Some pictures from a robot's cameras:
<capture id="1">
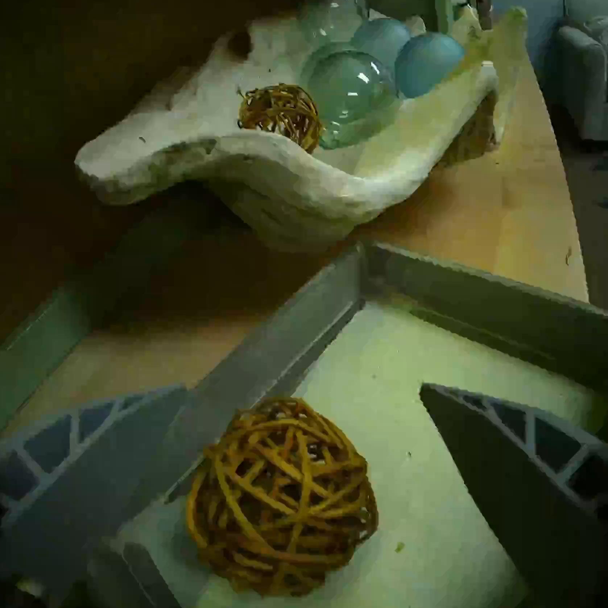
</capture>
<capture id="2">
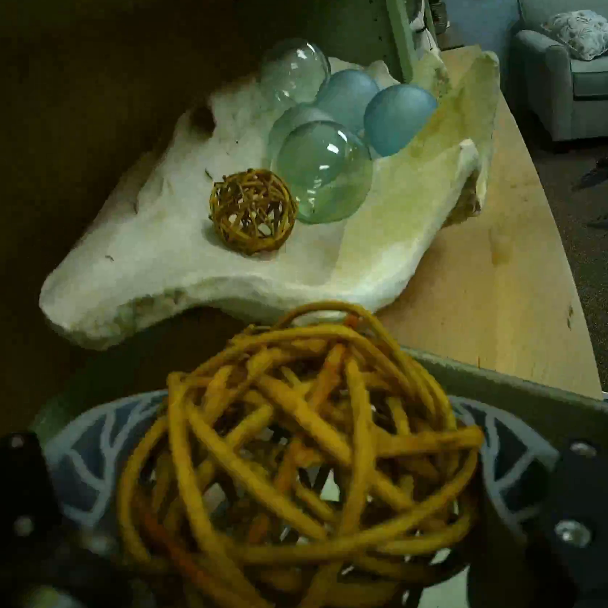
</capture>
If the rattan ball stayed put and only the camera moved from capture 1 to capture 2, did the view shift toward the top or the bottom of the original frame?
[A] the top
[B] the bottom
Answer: [B] the bottom
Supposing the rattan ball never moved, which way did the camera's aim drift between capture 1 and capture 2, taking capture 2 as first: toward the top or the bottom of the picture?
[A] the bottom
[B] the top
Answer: [B] the top
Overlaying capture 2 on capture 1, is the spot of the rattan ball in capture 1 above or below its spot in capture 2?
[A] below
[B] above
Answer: [A] below
